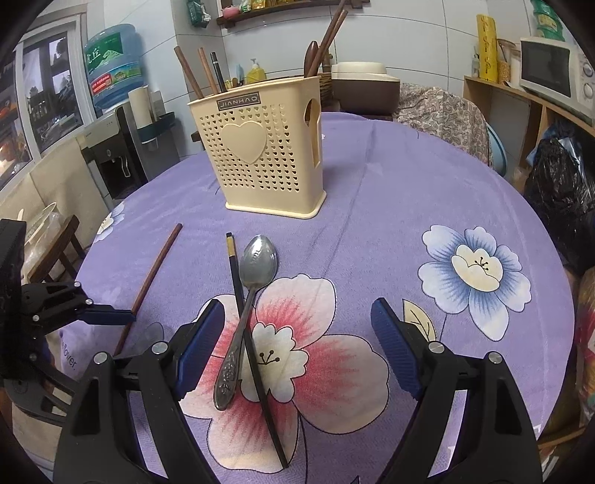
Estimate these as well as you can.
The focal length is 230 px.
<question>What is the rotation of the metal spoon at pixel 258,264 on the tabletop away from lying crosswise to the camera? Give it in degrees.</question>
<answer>87</answer>
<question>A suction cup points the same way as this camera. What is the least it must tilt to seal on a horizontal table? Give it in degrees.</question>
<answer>46</answer>
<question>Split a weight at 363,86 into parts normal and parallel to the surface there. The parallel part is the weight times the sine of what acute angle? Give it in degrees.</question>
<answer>81</answer>
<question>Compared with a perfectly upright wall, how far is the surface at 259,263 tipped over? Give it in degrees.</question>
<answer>68</answer>
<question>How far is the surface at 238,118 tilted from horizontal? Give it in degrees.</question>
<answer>90</answer>
